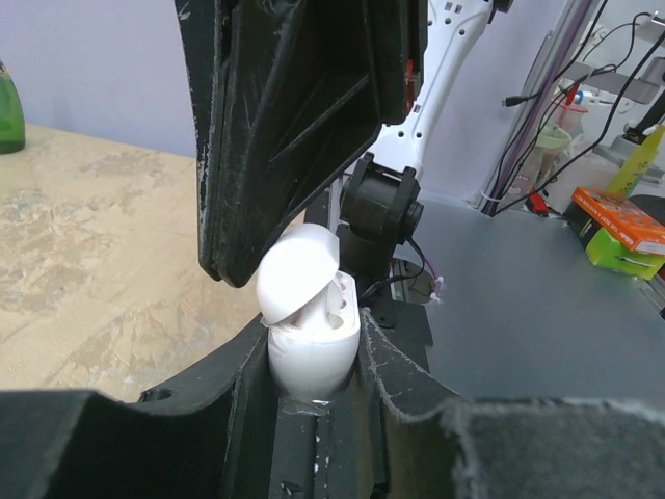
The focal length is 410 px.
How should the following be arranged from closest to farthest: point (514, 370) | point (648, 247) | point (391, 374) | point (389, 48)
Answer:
point (391, 374) → point (389, 48) → point (514, 370) → point (648, 247)

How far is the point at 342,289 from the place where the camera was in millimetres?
116

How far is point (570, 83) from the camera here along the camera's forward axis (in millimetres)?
668

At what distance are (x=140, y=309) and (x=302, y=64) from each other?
1.175 feet

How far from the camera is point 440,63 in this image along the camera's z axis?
1.342ft

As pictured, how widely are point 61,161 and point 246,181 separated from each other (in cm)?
62.7

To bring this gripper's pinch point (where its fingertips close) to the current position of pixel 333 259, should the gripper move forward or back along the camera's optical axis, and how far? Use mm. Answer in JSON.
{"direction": "back", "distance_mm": 35}

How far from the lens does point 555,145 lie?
750mm

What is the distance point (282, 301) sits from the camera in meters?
0.102

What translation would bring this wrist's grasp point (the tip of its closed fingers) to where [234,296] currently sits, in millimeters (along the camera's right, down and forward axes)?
(-108, 24, 301)

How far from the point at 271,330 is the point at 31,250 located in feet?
1.501

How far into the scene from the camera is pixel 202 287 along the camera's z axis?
0.448 meters

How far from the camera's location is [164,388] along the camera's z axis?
7.8 centimetres

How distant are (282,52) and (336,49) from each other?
0.033m

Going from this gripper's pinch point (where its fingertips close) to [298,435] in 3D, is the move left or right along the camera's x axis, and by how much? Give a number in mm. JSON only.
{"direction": "left", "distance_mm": 25}

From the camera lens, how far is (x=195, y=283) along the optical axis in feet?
1.483

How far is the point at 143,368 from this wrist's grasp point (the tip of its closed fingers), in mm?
270

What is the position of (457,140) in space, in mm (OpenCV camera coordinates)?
(211, -199, 719)

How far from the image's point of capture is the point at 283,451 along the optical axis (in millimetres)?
321

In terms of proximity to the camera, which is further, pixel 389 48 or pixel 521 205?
pixel 521 205

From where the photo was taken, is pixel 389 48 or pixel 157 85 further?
pixel 157 85

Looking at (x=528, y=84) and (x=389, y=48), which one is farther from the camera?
(x=528, y=84)

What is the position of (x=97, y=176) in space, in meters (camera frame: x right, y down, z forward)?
(-0.352, -0.111, 0.583)

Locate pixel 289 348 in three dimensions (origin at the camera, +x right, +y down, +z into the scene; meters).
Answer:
(-0.012, 0.023, 0.098)

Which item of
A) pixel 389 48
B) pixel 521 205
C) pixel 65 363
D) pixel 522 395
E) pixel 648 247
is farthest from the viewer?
pixel 521 205

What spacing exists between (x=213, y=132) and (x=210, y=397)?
7.2 centimetres

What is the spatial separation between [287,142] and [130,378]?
0.305 metres
